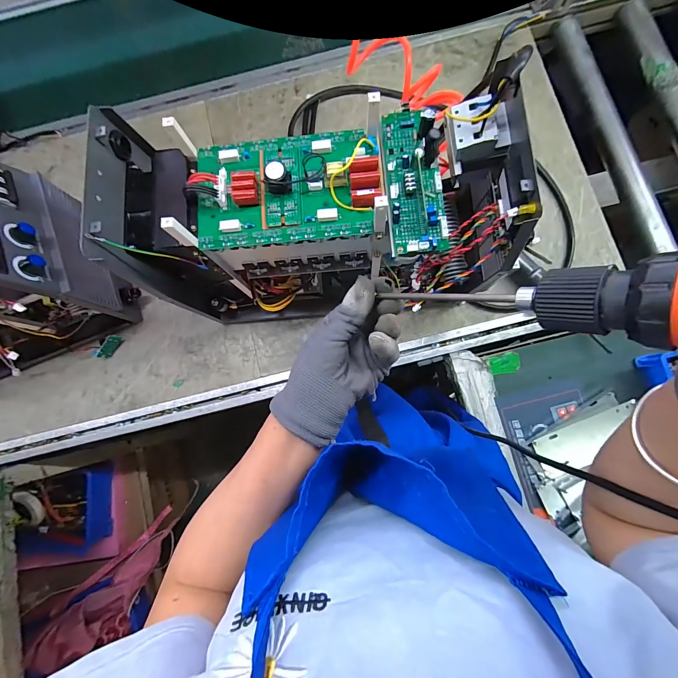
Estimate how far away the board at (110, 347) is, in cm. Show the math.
Opposite edges: (117, 335), (100, 358)
Physical span: about 5.4 cm
Span in pixels = sqrt((117 - 100)^2 + (358 - 335)^2) = 29 px
Focal length: about 320 px
Distance = focal length * physical span / span in pixels = 320 * 5.4 / 29 = 59.6 cm
